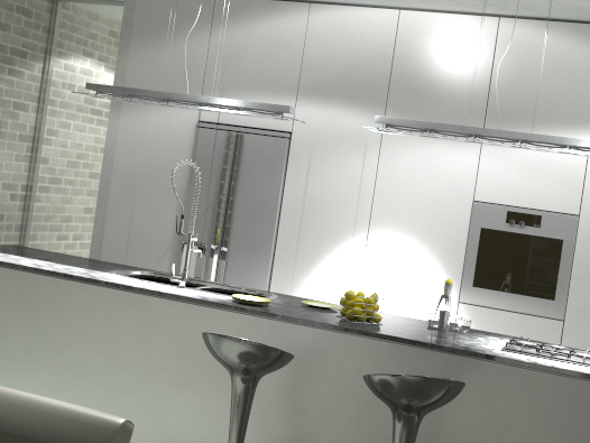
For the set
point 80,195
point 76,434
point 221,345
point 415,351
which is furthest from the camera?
point 80,195

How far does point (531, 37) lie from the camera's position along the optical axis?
666 centimetres

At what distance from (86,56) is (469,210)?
3.72m

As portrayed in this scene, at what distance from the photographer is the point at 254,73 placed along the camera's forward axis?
7.32 meters

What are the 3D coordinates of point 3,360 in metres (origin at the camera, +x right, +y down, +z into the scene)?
(-1.69, 0.80, 5.77)

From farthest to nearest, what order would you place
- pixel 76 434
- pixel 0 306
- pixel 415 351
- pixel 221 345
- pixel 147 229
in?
pixel 147 229 > pixel 0 306 > pixel 415 351 > pixel 221 345 > pixel 76 434

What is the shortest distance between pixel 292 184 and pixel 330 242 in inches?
20.1

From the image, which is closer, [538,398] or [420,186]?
[538,398]

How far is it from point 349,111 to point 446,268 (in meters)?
1.31

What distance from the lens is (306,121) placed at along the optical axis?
23.6 feet

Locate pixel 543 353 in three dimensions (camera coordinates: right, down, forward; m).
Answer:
(1.26, 0.67, 5.08)

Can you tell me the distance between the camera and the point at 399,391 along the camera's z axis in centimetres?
432

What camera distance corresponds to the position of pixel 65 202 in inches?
339

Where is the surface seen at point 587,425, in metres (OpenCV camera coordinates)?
(1.37, 0.95, 4.70)

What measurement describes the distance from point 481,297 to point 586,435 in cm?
211

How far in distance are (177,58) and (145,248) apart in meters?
1.47

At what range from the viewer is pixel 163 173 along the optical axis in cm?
757

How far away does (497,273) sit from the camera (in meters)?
6.71

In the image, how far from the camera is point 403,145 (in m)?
6.94

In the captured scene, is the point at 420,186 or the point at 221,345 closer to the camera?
the point at 221,345

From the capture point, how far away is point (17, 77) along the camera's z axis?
329 inches

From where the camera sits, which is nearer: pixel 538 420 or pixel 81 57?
pixel 538 420

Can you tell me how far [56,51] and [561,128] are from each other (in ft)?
14.6
